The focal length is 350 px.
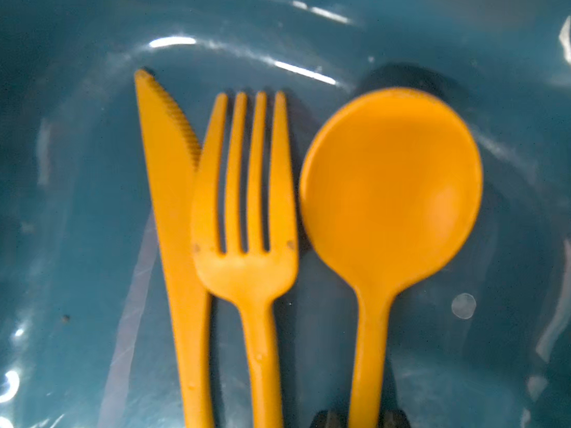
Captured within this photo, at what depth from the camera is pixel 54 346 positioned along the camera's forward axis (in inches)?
4.00

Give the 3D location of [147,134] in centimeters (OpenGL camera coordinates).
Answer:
(-3.1, 1.7, -9.3)

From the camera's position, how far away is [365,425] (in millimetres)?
78

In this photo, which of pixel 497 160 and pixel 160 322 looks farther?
pixel 160 322

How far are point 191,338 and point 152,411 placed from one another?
0.024m

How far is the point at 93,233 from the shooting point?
3.82 inches

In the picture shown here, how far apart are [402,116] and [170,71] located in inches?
2.22

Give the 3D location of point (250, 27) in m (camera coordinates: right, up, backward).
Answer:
(-0.007, 0.040, -0.086)

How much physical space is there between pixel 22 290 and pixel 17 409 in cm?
3.2

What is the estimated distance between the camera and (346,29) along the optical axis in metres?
0.081

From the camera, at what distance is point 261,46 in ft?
0.283

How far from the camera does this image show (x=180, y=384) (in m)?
0.096

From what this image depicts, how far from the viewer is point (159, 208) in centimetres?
9.4

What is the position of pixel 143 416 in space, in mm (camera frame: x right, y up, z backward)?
(-36, -51, -101)

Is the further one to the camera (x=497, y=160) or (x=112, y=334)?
(x=112, y=334)

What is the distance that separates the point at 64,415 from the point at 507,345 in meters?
0.119

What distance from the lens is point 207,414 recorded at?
9.6 cm

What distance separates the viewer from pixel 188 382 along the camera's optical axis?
0.312 feet

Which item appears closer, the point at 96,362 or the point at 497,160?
the point at 497,160

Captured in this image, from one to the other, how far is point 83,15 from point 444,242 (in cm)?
8.8
